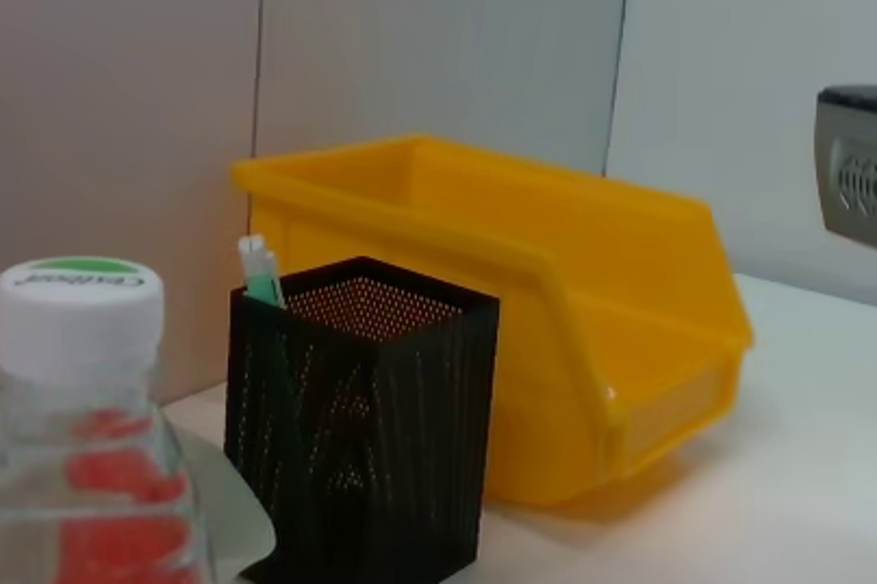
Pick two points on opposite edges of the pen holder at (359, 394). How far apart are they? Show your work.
Physical size ~ 9.7 cm
Opposite edges: (225, 433), (485, 455)
Size in pixels = sqrt((485 - 225)**2 + (455 - 433)**2) = 261 px
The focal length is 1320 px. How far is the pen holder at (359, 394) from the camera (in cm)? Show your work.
Depth = focal length * physical size / size in pixels = 1320 * 9.7 / 261 = 49.1 cm
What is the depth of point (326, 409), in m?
0.46
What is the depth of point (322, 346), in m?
0.46
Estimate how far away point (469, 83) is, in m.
0.83
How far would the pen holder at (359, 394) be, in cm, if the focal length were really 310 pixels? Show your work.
Depth = focal length * physical size / size in pixels = 310 * 9.7 / 261 = 11.5 cm
